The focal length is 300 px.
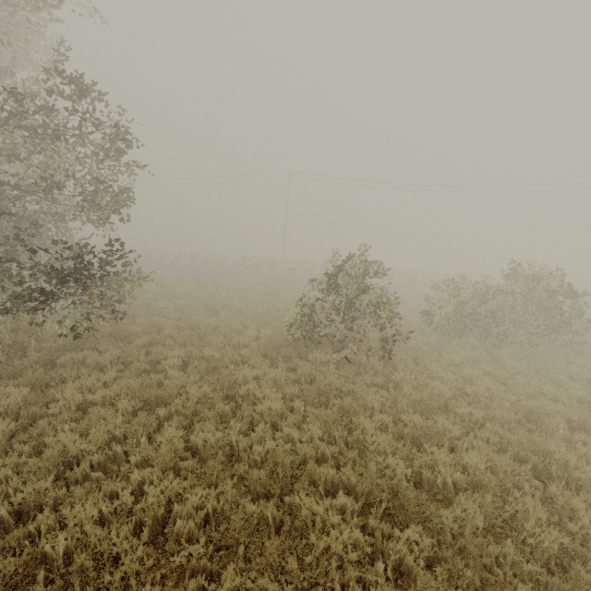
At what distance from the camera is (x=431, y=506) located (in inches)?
166

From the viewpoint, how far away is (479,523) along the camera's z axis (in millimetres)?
3824

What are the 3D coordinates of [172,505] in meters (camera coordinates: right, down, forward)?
(-1.73, 2.95, 4.16)

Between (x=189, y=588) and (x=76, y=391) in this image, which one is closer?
(x=189, y=588)

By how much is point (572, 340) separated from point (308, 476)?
13020mm

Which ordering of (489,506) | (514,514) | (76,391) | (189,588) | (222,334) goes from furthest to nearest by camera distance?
1. (222,334)
2. (76,391)
3. (514,514)
4. (489,506)
5. (189,588)

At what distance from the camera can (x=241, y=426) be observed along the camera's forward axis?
5918 mm

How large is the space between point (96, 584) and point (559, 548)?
5.66 meters

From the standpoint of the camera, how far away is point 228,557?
3732 mm

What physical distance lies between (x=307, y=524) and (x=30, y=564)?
128 inches

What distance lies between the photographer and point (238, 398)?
714cm

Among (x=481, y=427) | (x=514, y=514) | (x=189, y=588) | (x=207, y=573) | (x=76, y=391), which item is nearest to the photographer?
(x=189, y=588)

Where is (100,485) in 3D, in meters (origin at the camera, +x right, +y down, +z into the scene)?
(-3.05, 2.96, 4.61)

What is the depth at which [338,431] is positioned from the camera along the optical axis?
19.2ft

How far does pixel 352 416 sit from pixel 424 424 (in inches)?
57.6

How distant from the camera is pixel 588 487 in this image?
15.8 ft

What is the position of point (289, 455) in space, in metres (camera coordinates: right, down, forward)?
(-0.10, 2.59, 4.78)

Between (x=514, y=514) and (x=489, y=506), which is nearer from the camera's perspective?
(x=489, y=506)

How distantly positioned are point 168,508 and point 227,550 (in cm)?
113

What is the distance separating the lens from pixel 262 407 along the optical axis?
6.11 metres

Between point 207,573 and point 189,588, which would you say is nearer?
point 189,588

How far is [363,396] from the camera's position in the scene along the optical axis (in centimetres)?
709

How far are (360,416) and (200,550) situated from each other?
3.65 metres
